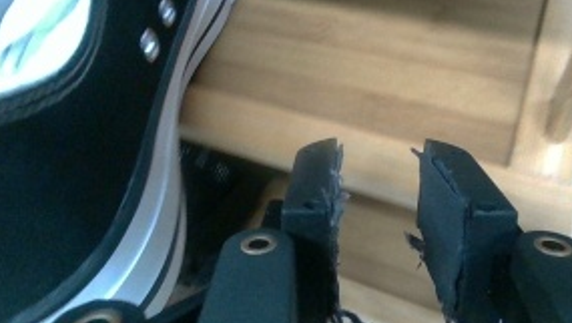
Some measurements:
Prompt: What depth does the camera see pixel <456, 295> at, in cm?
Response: roughly 7.7 centimetres

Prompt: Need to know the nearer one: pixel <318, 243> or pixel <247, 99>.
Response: pixel <318, 243>

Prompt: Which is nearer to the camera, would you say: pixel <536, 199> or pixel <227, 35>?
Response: pixel <536, 199>

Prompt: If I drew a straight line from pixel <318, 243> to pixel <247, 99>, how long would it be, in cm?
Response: roughly 11.1 centimetres

